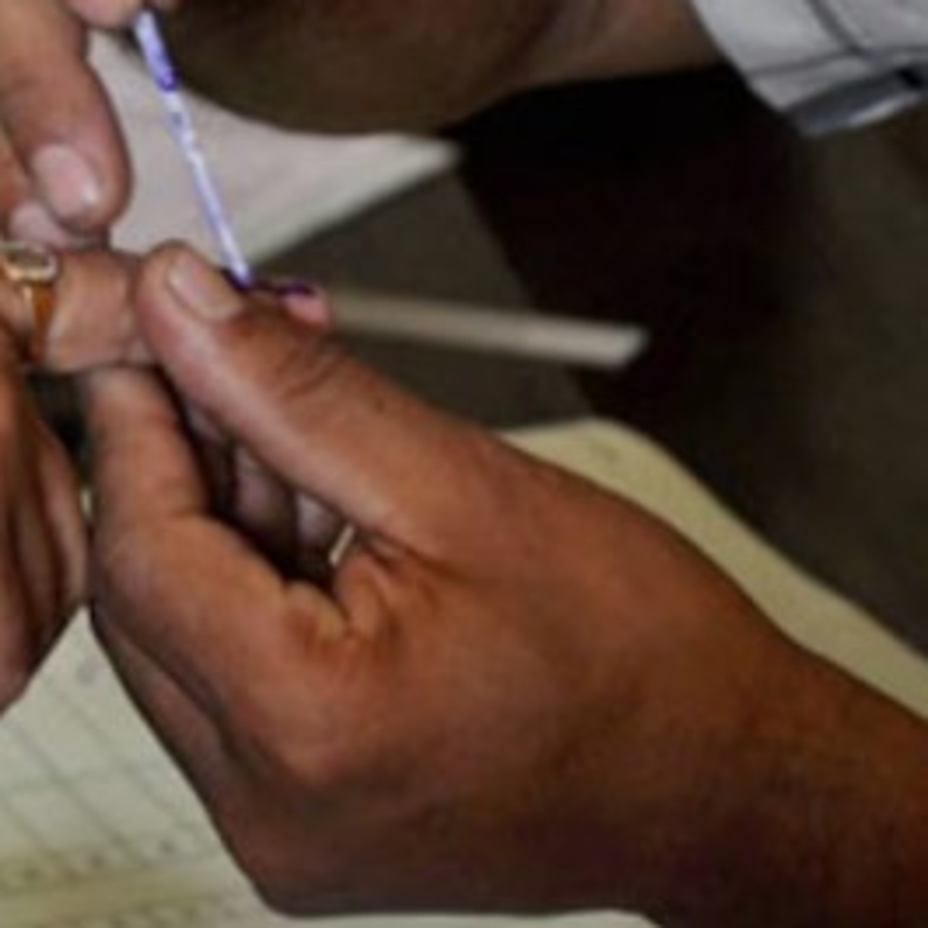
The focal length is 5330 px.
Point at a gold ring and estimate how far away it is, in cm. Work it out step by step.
Position in the image: (33, 288)
Opposite edges: (22, 243), (40, 362)
Apparent size = sqrt((40 - 22)^2 + (362 - 243)^2) = 120 px
Real size: about 1.8 cm
Depth = focal length * real size / apparent size = 5330 * 1.8 / 120 = 80.0 cm
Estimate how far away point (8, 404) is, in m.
0.768
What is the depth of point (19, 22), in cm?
82.1
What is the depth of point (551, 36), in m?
1.032
